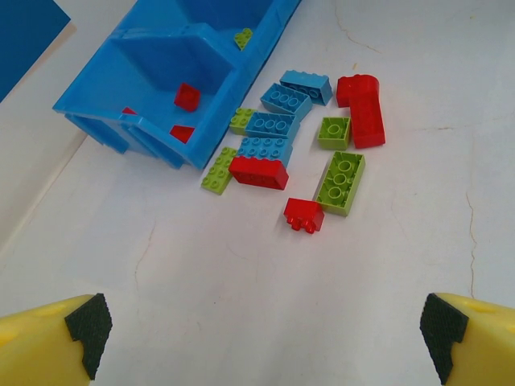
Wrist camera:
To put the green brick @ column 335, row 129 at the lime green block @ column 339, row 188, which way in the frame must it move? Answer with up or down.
Down
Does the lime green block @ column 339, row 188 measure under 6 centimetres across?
Yes
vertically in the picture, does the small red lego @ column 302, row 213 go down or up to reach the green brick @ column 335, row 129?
Up
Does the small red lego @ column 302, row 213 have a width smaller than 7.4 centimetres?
Yes
